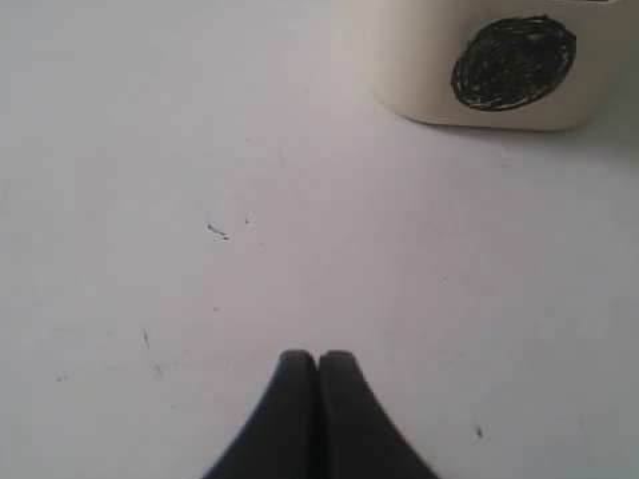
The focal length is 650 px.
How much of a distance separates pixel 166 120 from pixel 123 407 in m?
0.191

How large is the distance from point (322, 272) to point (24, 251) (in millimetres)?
135

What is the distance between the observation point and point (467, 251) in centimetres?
33.6

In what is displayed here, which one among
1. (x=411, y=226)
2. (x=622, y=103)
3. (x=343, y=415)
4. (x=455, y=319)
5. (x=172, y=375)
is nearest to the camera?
(x=343, y=415)

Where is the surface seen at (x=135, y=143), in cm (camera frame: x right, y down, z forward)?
(-10.3, -5.4, 36.4)

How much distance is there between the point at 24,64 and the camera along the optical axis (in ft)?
1.329

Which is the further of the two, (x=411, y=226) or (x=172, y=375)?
(x=411, y=226)

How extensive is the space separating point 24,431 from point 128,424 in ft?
0.116

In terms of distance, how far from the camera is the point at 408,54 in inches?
14.71

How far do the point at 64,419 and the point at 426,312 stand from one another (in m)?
0.158

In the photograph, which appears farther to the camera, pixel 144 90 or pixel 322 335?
pixel 144 90

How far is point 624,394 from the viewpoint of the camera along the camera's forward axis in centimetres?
28.5

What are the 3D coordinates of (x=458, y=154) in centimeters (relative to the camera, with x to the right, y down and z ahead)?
(8.4, -5.2, 39.7)

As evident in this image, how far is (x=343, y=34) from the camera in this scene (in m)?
0.483

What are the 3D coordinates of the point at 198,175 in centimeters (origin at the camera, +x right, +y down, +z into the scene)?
(-6.5, -3.5, 35.1)

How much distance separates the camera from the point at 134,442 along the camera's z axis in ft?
0.779

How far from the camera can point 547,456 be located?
258mm

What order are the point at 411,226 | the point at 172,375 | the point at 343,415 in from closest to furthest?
the point at 343,415, the point at 172,375, the point at 411,226

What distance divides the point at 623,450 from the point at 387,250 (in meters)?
0.132

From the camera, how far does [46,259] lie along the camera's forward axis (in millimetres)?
294

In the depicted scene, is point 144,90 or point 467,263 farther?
point 144,90

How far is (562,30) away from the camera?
355 mm

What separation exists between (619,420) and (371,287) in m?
0.116
